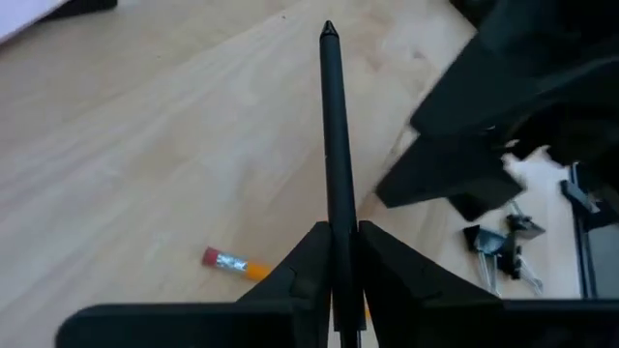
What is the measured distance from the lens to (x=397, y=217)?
218 millimetres

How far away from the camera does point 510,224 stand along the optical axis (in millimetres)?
284

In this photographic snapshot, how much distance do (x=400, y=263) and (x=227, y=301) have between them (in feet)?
0.316

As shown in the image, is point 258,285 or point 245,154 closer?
point 258,285

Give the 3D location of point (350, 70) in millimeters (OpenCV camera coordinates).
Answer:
(33, -92, 268)

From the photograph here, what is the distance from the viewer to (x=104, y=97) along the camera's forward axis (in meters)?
0.154

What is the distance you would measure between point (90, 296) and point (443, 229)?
0.219 metres

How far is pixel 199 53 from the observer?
0.195m

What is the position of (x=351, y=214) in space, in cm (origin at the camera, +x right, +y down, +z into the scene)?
(1.3, 1.2, 10.0)

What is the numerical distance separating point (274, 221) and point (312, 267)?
0.329ft

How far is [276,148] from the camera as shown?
192mm

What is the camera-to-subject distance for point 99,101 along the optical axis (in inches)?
5.95

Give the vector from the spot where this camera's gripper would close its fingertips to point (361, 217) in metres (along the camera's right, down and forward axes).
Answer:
(0.021, 0.007, 0.091)

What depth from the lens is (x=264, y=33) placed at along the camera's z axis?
0.768 feet

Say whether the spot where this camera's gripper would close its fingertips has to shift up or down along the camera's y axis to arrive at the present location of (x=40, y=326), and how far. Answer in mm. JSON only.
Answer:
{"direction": "down", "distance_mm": 33}

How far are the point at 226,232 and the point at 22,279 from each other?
2.98 inches

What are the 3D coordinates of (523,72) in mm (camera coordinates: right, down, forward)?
(69, -34, 100)

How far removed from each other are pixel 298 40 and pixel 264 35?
3.1cm

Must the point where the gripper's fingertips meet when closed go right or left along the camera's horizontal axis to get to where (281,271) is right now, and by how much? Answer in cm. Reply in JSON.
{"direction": "left", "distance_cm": 1.7}

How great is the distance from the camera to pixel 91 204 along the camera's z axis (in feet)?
0.429

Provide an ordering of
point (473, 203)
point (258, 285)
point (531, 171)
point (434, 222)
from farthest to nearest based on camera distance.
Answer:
point (531, 171), point (434, 222), point (473, 203), point (258, 285)

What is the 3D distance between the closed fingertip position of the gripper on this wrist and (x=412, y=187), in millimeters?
49

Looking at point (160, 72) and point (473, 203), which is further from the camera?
point (473, 203)

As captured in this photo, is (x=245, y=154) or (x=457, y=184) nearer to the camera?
(x=457, y=184)

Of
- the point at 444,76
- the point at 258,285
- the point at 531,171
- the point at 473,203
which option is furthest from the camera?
the point at 531,171

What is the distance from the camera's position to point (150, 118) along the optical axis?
6.32 inches

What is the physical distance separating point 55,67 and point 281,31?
152 millimetres
